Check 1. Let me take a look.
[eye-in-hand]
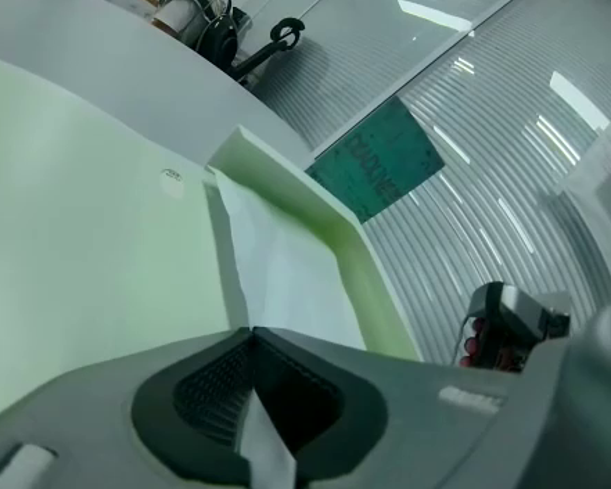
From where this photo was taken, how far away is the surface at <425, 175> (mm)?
approx. 403 millimeters
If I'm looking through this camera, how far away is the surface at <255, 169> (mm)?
approx. 175 millimeters
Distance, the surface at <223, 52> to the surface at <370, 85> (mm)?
approx. 716 millimeters
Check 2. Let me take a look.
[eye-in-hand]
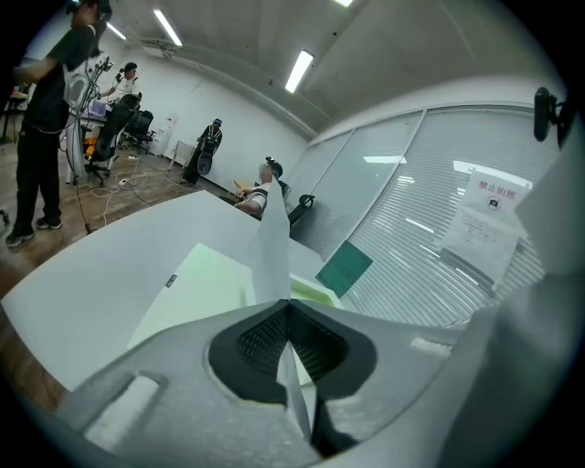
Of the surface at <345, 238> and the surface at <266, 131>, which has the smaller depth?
the surface at <345, 238>
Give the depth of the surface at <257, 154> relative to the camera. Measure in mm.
approx. 3513 millimeters
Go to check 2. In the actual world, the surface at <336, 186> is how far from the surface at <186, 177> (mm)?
approx. 3245 millimeters
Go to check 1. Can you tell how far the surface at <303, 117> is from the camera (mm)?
approx. 826 millimeters
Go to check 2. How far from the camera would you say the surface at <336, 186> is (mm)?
approx. 1409 millimeters
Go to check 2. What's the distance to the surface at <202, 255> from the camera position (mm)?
approx. 364 millimeters
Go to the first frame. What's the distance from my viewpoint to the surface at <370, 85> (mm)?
approx. 662 millimeters
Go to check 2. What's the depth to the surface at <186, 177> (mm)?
approx. 2607 millimeters
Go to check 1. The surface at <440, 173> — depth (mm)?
approx. 518 millimeters
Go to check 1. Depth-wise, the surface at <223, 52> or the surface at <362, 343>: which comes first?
the surface at <362, 343>
